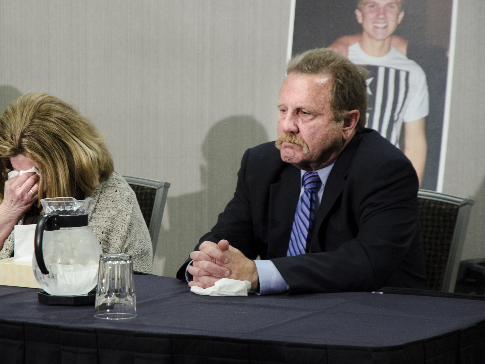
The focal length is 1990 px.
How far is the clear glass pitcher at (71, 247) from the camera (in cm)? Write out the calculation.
Edges: (67, 197), (67, 296)
True size ≈ 21.9 cm
Size in the image = 296 - 197 = 99 px
Depth = focal length × true size / size in the image = 1990 × 21.9 / 99 = 440.2 cm
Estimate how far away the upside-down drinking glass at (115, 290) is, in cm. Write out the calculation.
Edges: (115, 253), (115, 319)
True size ≈ 14.3 cm
Size in the image = 319 - 253 = 66 px
Depth = focal length × true size / size in the image = 1990 × 14.3 / 66 = 431.2 cm
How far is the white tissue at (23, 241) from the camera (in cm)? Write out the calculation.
Edges: (25, 224), (22, 261)
True size ≈ 8.8 cm
Size in the image = √((25 - 22)² + (261 - 224)²) = 37 px
Depth = focal length × true size / size in the image = 1990 × 8.8 / 37 = 473.3 cm
